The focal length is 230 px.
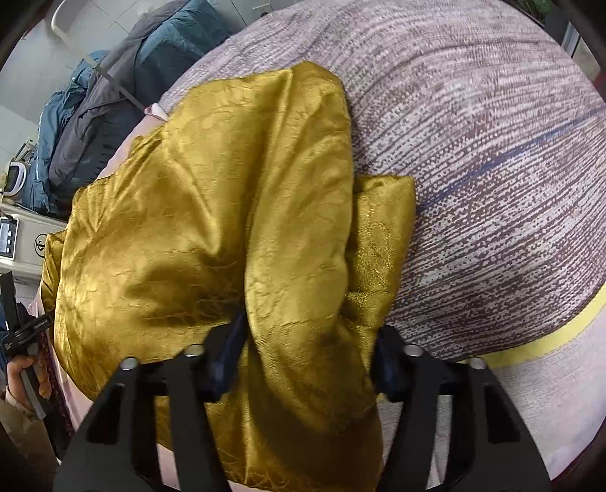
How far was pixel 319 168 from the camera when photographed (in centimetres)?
10.6

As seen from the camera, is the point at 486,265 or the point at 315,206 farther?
the point at 486,265

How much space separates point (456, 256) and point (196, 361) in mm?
309

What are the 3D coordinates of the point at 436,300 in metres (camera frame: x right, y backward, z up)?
(0.191, -0.280, -0.076)

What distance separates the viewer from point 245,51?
17.52 inches

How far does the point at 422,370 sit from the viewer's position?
0.218 ft

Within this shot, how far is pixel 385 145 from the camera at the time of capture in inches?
11.95

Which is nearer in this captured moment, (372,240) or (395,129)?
(372,240)

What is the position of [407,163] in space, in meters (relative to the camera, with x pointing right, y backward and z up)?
(0.150, -0.288, 0.116)

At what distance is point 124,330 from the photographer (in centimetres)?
13.9

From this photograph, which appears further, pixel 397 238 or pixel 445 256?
pixel 445 256

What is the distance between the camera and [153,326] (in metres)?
0.139

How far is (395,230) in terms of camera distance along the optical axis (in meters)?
0.107

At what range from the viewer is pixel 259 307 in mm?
92

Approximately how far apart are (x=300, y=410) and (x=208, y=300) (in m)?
0.089

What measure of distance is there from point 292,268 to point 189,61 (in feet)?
2.743

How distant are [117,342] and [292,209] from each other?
180 millimetres

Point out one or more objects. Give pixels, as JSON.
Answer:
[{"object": "grey streaked cover", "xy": [492, 151]}]
